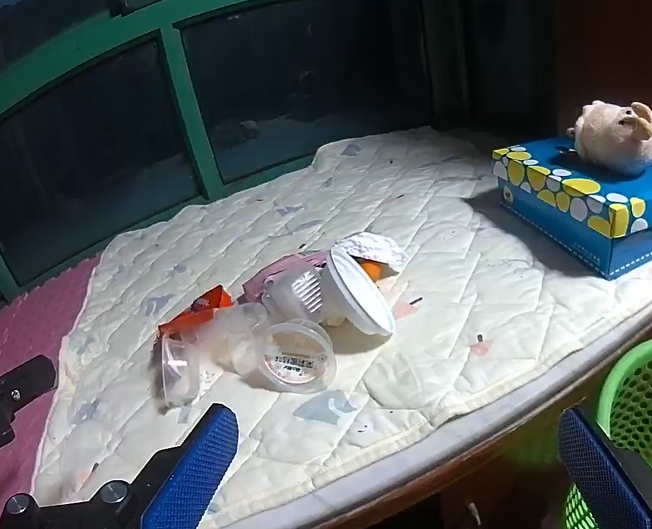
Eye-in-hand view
Which of these two is further from the camera: the point at (x=328, y=246), the point at (x=454, y=22)?
The point at (x=454, y=22).
does the point at (x=300, y=56) exceed 41 centimeters in distance from the camera
Write 1 for yes and 0 for no.
1
Which is further into the scene, the point at (x=564, y=115) or the point at (x=485, y=340)?
The point at (x=564, y=115).
Determine whether the point at (x=141, y=173) or the point at (x=404, y=372) is closer to the camera.
The point at (x=404, y=372).
